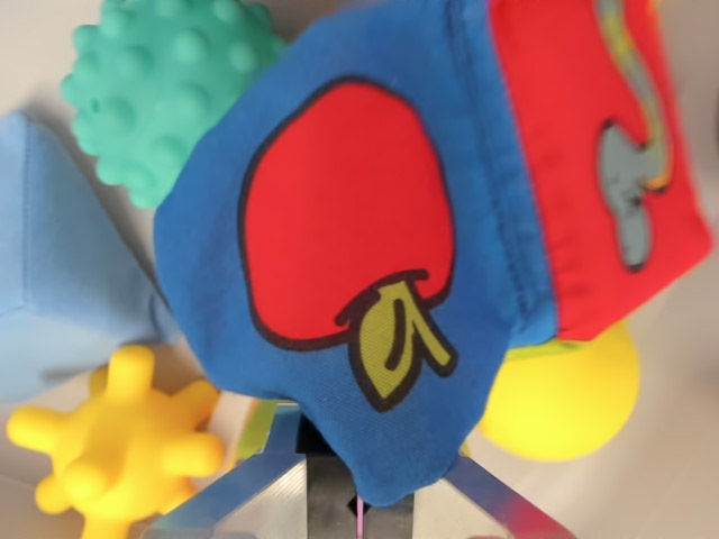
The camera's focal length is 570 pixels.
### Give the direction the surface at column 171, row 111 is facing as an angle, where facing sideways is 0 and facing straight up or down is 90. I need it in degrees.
About 83°.

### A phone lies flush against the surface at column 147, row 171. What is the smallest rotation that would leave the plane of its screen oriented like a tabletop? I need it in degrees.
About 34°.

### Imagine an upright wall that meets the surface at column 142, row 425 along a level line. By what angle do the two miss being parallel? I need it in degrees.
About 24°.

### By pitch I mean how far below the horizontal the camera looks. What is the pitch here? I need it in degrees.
About 72°.

